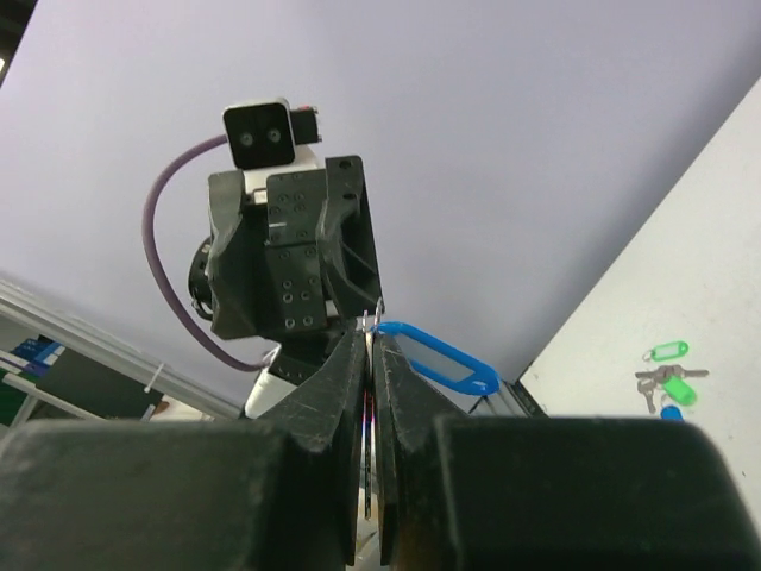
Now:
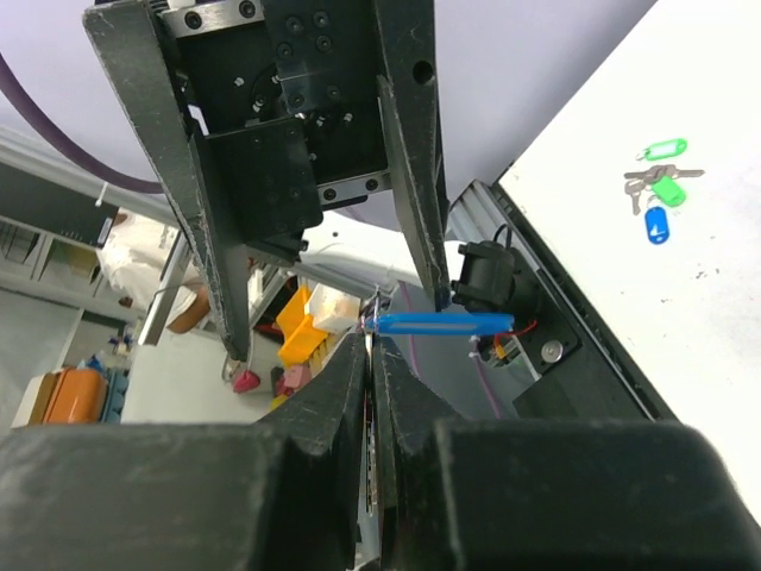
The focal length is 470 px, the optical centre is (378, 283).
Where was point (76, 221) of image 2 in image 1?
[123, 408]
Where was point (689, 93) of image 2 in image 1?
[680, 301]
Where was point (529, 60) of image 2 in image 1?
[537, 273]
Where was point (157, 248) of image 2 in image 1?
hidden
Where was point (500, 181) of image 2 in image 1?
[520, 379]
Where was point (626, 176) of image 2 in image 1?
[637, 376]
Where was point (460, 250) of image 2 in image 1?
hidden
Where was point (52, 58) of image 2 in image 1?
[140, 271]
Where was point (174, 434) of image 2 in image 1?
on the gripper
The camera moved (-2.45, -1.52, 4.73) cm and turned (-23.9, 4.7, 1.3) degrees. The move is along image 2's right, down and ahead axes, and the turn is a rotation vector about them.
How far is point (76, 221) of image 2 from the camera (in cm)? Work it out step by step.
Same point in image 1: (123, 408)
Lens distortion: small
Without the rotation = (123, 408) rotated by (23.9, -4.7, -1.3) degrees = (78, 216)
Disparity in y = 216 - 221 = -5 px, too small to triangulate
Depth by eye: about 83.4 cm
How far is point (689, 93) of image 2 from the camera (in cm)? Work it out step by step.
Same point in image 1: (680, 301)
Lens distortion: small
Without the rotation = (680, 301) rotated by (23.9, -4.7, -1.3) degrees = (646, 93)
Disparity in x = 646 - 689 = -43 px
Pixels from centre = 646 - 378 = 268 px
Depth = (focal length * move right - pixels from centre * move ahead) / disparity = (470 * (-2.45) - 268 * 4.73) / (-43) = (-1151.5 - 1267.64) / (-43) = -2419.14 / (-43) = 56.3 cm
